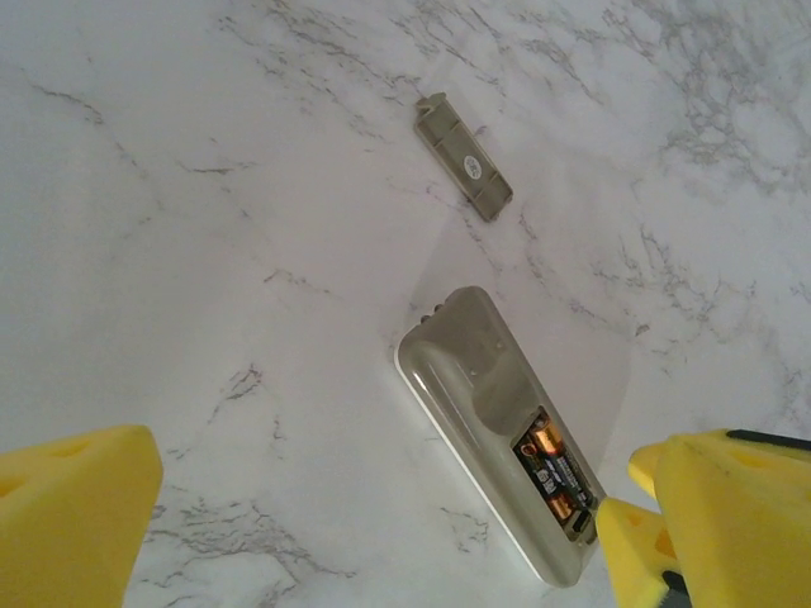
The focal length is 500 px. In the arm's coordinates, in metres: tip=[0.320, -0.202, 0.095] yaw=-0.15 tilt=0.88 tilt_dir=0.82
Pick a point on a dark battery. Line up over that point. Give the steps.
Dark battery: pixel (545, 433)
Spot straight below the gripper: (267, 426)
Gap right in the image: about 0.108 m
Gap up in the image: about -0.004 m
Image right, in the arm's axes = (cos(yaw), sin(yaw)) = (cos(-0.15), sin(-0.15)) = (0.989, -0.149)
Image up, in the arm's axes = (-sin(yaw), cos(yaw)) = (0.149, 0.989)
Move = gap right * image right + gap up * image up = 0.108 * (0.989, -0.149) + (-0.004) * (0.149, 0.989) = (0.106, -0.020) m
Goal = tip + move = (0.320, -0.202) + (0.106, -0.020) = (0.426, -0.222) m
Length of the move = sqrt(0.106^2 + (-0.020)^2) = 0.108 m
Lined up before moving (within 0.02 m)? 0.108 >= 0.02, so no
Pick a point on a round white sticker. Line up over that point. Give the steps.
Round white sticker: pixel (472, 165)
Spot straight below the gripper: (267, 426)
Gap right in the image: about 0.085 m
Gap up in the image: about 0.113 m
Image right, in the arm's axes = (cos(yaw), sin(yaw)) = (cos(-0.15), sin(-0.15)) = (0.989, -0.149)
Image up, in the arm's axes = (-sin(yaw), cos(yaw)) = (0.149, 0.989)
Move = gap right * image right + gap up * image up = 0.085 * (0.989, -0.149) + 0.113 * (0.149, 0.989) = (0.101, 0.099) m
Goal = tip + move = (0.320, -0.202) + (0.101, 0.099) = (0.421, -0.103) m
Length of the move = sqrt(0.101^2 + 0.099^2) = 0.141 m
Lined up before moving (within 0.02 m)? 0.141 >= 0.02, so no
